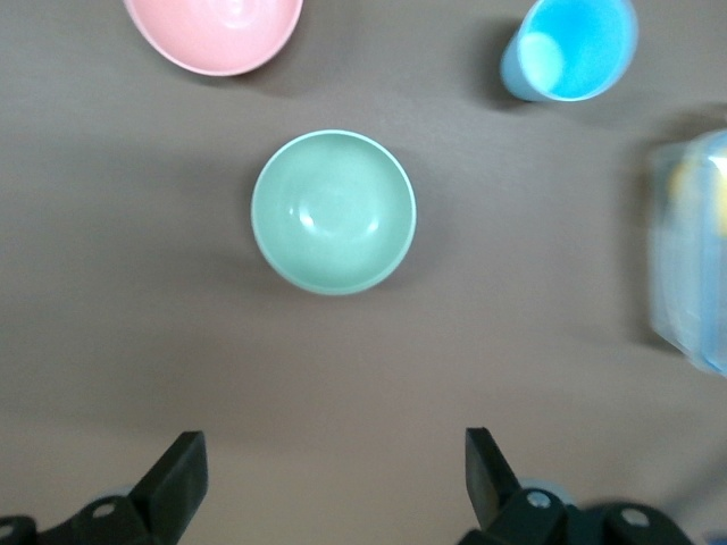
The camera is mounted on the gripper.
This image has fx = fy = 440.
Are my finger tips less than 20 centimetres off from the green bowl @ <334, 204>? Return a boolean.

false

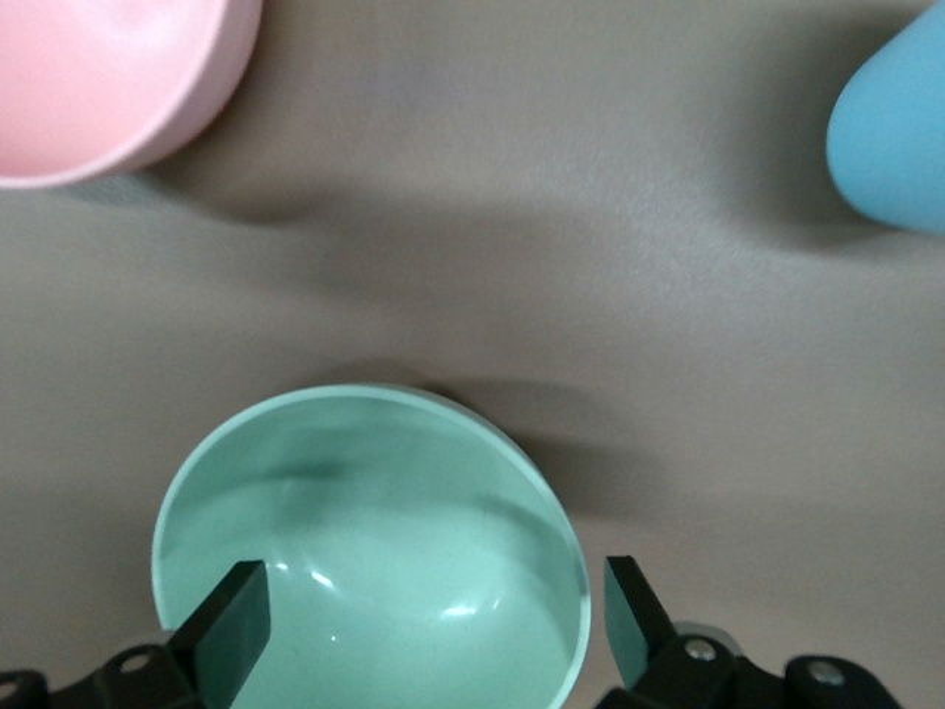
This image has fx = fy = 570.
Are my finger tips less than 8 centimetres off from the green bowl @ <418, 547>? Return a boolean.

true

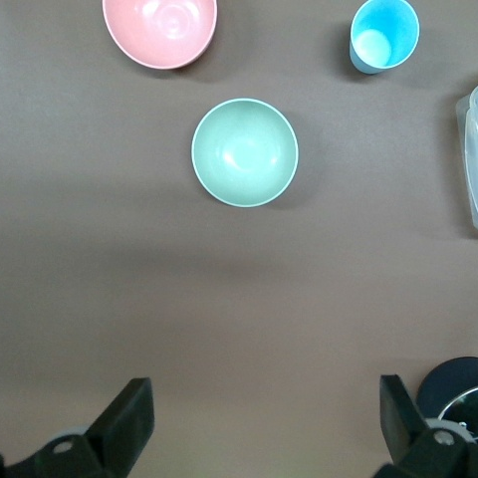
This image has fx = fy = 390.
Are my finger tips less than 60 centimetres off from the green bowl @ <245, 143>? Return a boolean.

true

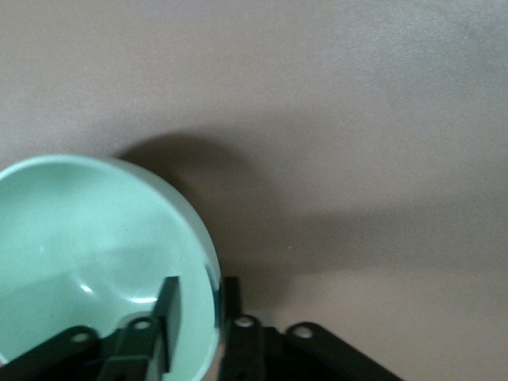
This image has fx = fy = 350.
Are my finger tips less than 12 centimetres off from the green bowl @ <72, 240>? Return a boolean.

true

